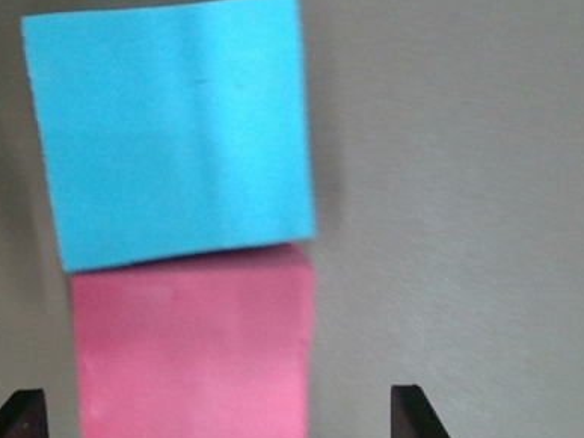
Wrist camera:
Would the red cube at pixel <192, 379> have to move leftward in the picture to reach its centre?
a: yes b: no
b
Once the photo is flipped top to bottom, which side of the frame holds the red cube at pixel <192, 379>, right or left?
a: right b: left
b
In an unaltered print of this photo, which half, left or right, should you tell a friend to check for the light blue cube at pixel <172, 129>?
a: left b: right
a
